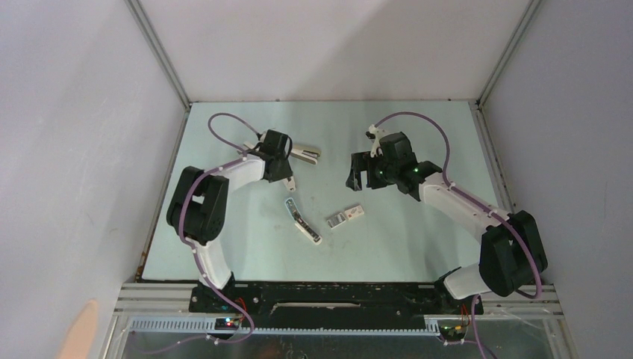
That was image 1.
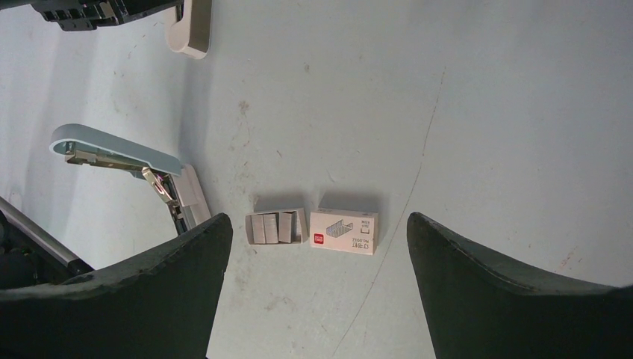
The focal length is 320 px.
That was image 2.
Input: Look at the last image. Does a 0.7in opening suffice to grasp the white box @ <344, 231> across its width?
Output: No
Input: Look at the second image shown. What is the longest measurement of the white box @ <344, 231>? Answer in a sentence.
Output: My estimate is 2.2in.
